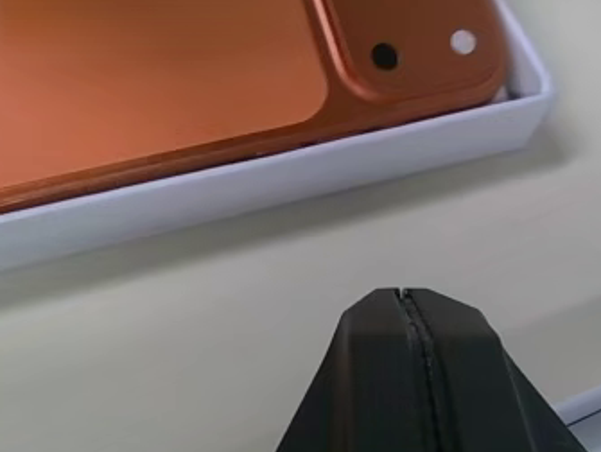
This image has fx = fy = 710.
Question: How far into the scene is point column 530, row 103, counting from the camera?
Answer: 7.7 inches.

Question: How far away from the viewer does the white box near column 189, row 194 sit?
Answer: 7.0 inches.

